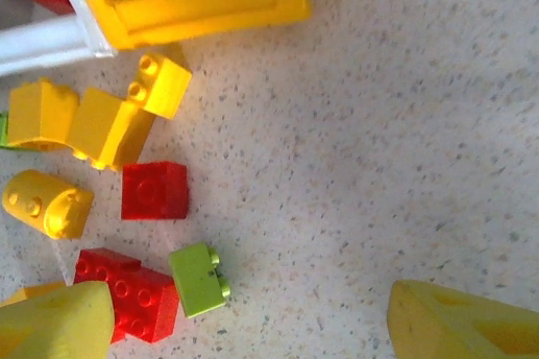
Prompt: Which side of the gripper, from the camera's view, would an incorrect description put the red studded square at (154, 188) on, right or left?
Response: right

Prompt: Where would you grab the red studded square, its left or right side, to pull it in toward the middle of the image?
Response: right

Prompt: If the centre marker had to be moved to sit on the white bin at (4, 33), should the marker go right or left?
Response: left

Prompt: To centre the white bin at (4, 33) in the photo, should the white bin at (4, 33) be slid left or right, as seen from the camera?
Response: right

